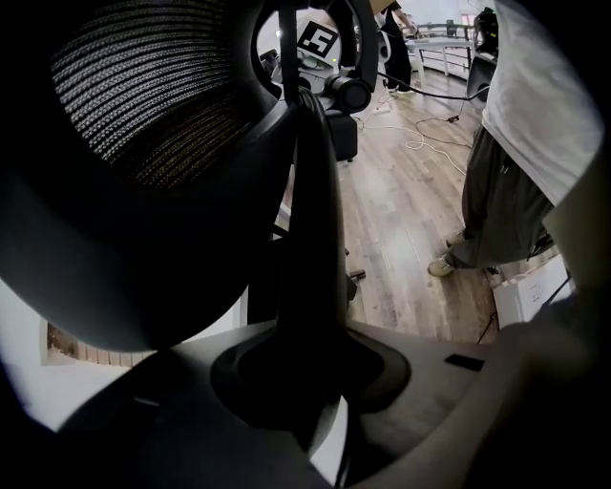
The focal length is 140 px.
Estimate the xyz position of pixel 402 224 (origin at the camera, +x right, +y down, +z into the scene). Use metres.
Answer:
(0.707, -0.146, 0.954)

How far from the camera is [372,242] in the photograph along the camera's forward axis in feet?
3.40

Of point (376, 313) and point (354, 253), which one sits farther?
point (354, 253)

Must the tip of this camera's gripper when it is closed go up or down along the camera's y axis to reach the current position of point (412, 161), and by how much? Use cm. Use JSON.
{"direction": "up", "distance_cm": 82.8}

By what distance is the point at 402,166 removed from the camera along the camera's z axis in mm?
1103

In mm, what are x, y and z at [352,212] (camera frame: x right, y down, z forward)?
(400, -282, 1220)

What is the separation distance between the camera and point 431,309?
2.224 feet

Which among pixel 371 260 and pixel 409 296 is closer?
pixel 409 296

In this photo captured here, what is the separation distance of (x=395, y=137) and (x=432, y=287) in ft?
5.24

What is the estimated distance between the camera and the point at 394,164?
45.34 inches

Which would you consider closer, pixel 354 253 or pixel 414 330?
pixel 414 330

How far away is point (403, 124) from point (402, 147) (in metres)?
0.49

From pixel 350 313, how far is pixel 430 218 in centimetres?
90.3

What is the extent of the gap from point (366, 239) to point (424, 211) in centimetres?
50.2

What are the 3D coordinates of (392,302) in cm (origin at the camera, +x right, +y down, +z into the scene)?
(55.6, 37.7, 82.0)

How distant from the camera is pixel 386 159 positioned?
1226 mm

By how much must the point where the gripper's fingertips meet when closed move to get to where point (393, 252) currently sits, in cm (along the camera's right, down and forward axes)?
(60.2, 0.4, 81.8)

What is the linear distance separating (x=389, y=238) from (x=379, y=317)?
0.56 meters

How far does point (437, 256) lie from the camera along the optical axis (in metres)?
0.76

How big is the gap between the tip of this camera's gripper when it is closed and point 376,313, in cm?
95.4

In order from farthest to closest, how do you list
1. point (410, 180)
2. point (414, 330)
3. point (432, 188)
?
point (410, 180)
point (432, 188)
point (414, 330)

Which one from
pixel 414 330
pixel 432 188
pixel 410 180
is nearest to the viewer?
pixel 414 330

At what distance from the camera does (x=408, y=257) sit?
0.86m

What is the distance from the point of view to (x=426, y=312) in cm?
68.9

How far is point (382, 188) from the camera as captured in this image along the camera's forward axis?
1.14 meters

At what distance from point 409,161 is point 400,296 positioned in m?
1.20
